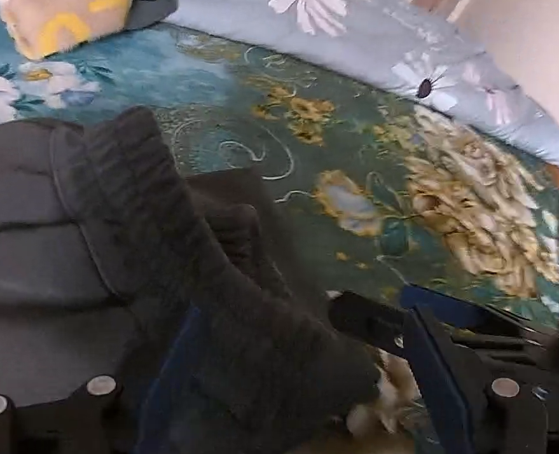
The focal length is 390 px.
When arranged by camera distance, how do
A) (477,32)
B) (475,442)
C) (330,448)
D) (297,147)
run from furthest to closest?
1. (477,32)
2. (297,147)
3. (330,448)
4. (475,442)

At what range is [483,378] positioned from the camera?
0.08 m

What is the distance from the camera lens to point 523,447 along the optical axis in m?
0.05

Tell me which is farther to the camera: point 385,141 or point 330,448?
point 385,141

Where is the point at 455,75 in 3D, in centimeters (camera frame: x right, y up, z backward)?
(35.7, 30.5, -69.6)

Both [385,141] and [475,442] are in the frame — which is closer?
[475,442]

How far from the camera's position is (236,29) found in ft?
1.71

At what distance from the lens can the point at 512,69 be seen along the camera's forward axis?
7.309 ft

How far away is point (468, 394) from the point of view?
7.4 cm

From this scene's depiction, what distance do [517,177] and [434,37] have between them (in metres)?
0.44

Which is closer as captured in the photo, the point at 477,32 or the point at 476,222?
the point at 476,222

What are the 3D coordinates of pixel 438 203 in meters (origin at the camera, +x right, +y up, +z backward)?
(0.200, 0.028, -0.464)

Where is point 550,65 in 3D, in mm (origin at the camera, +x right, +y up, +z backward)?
(1748, 1026, -1928)

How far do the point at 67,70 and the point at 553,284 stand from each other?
69.4 centimetres

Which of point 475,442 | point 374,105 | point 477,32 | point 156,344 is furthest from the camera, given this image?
point 477,32

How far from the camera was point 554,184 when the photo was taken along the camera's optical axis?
0.77 m

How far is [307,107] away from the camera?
483 mm

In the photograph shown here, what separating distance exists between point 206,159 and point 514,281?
0.40m

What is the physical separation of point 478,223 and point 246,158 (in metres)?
0.33

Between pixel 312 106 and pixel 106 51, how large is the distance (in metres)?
0.27

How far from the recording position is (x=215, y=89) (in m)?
0.43

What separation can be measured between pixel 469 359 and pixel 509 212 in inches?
22.36

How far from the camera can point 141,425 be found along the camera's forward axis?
0.07 meters
